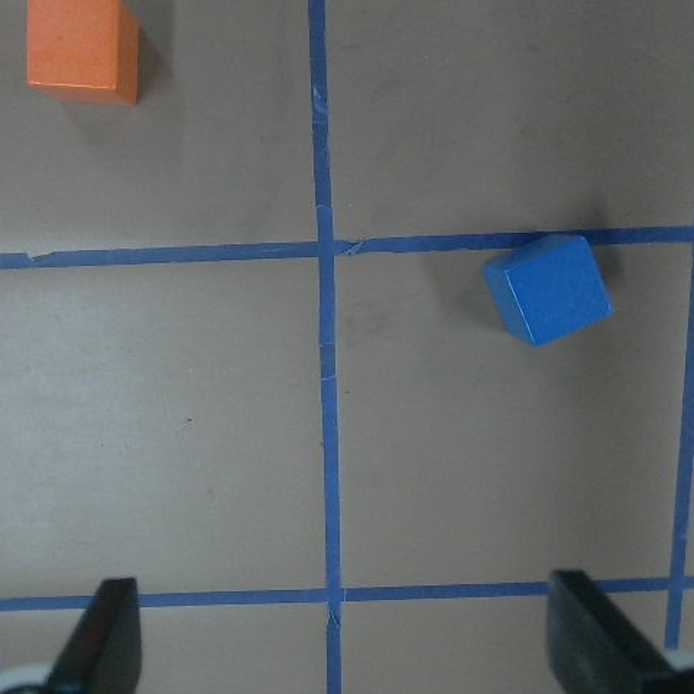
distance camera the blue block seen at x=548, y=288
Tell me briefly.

The blue block seen at x=548, y=288 has a depth from the camera of 37.8 cm.

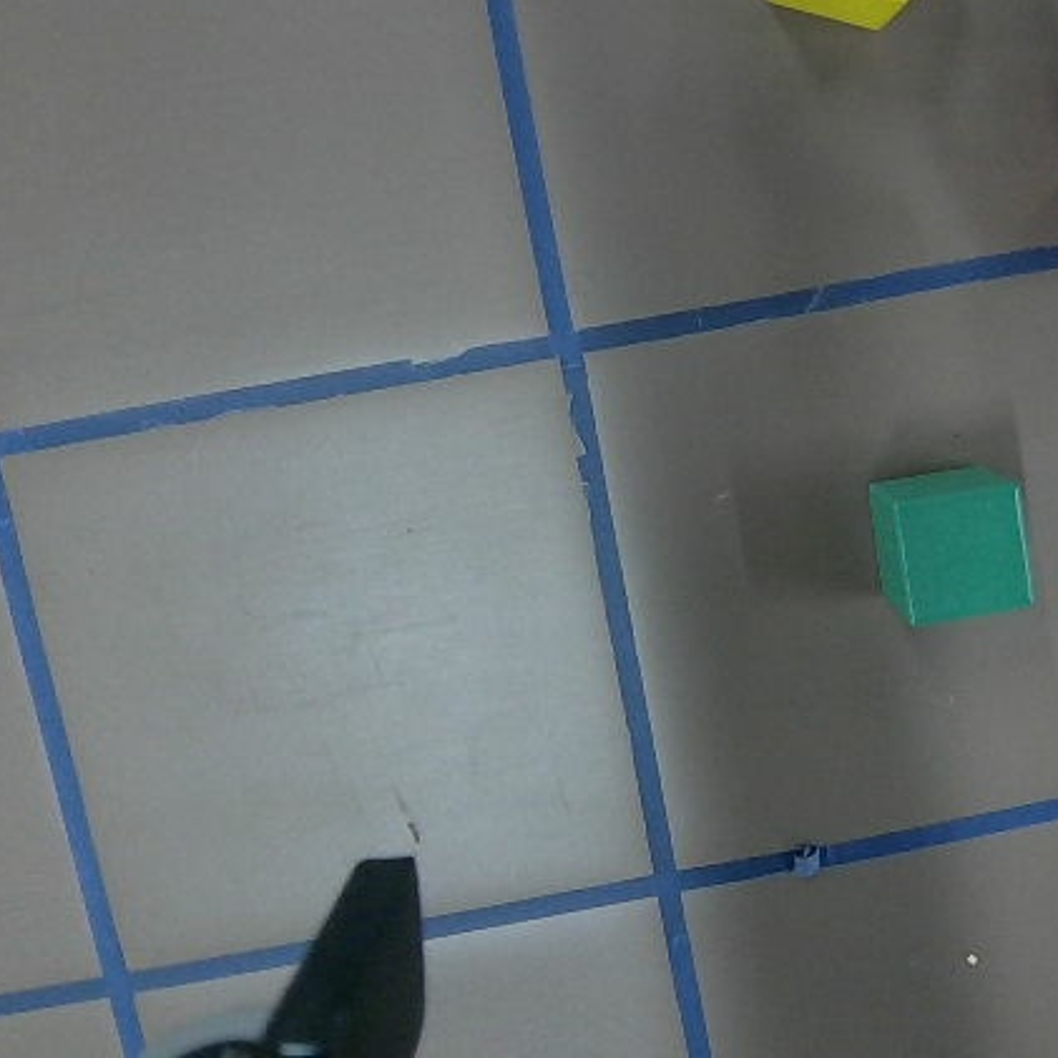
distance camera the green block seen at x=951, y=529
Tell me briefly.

The green block seen at x=951, y=529 has a depth from the camera of 44.0 cm.

